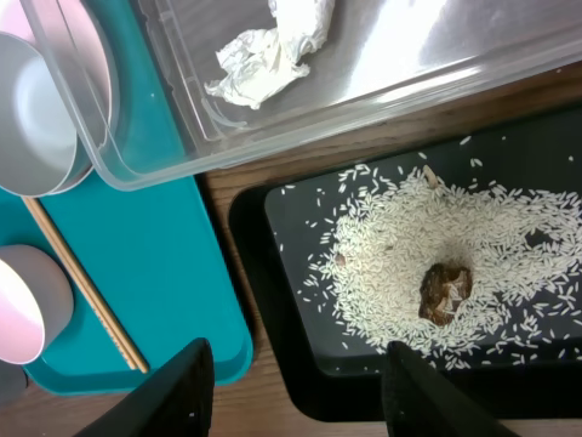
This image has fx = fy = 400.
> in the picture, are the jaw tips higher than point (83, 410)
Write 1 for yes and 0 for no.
1
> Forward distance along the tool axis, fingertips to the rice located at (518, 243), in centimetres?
15.2 cm
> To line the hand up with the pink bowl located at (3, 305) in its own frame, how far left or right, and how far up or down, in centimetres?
left: 30.1 cm and down: 17.6 cm
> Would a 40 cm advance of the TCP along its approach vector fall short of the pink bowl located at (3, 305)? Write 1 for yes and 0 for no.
0
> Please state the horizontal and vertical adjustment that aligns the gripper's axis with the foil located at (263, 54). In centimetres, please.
left: 2.1 cm and up: 6.2 cm
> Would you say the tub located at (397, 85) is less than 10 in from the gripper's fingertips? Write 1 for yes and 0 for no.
1
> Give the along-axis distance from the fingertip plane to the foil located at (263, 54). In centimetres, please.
18.7 cm
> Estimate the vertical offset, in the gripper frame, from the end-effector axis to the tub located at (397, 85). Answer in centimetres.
up: 4.4 cm
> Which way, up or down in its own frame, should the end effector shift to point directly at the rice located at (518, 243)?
down
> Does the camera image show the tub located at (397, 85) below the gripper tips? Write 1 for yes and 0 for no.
0
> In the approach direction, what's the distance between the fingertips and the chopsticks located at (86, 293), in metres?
0.246 m
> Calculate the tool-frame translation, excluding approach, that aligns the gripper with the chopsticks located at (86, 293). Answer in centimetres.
left: 20.8 cm and down: 15.7 cm
